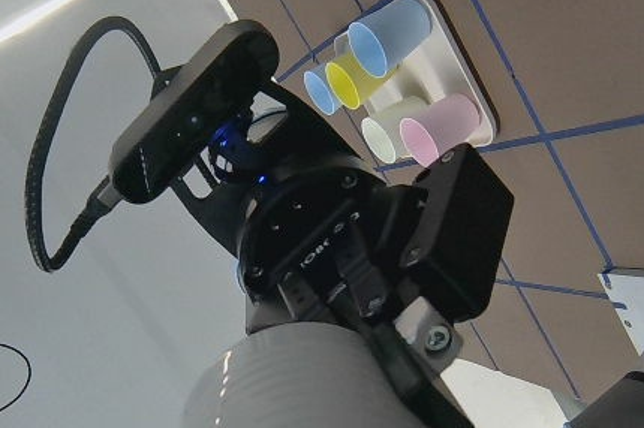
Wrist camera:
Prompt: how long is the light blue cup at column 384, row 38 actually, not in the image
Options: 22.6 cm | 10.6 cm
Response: 10.6 cm

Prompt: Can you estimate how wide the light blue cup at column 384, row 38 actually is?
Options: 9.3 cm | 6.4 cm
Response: 6.4 cm

